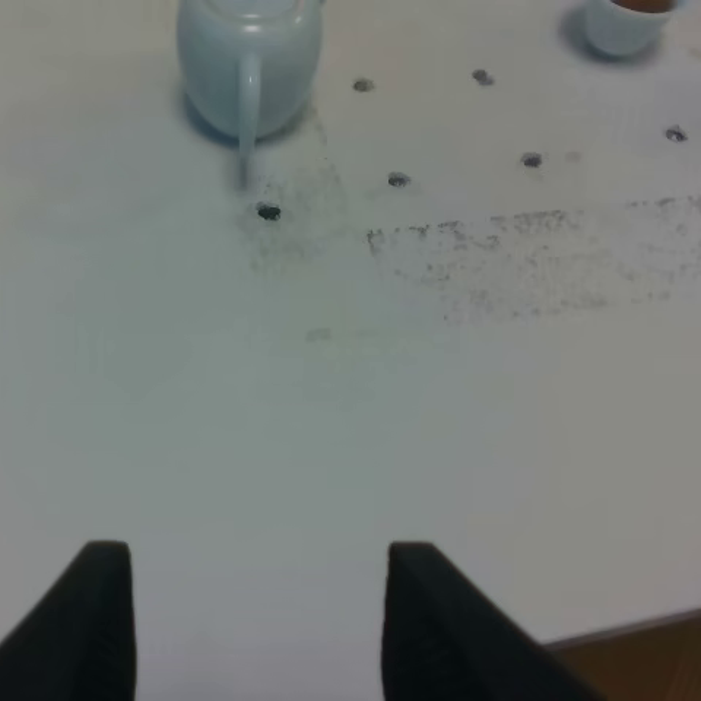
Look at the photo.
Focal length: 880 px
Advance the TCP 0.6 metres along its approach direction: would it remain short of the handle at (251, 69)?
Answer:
No
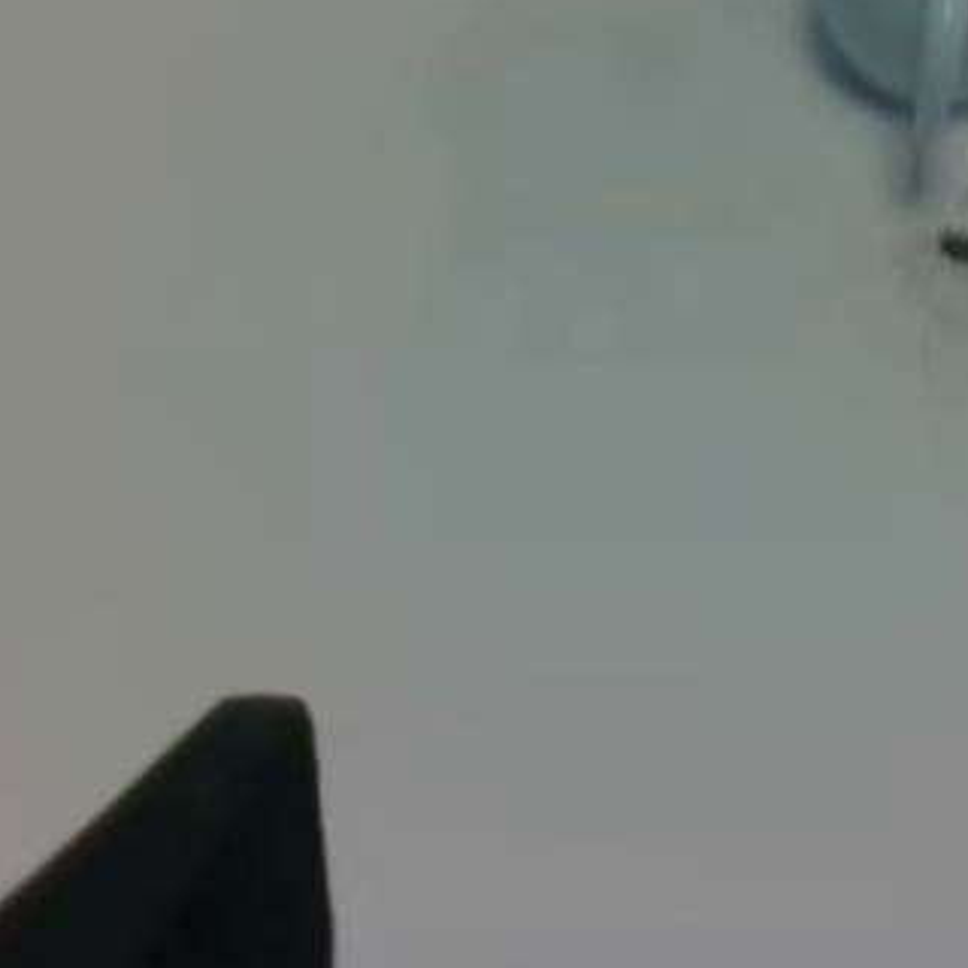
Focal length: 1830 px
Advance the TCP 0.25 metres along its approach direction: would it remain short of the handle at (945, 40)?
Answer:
Yes
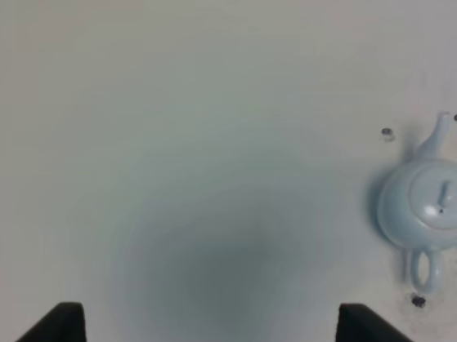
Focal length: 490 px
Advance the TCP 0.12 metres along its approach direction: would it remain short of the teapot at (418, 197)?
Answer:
Yes
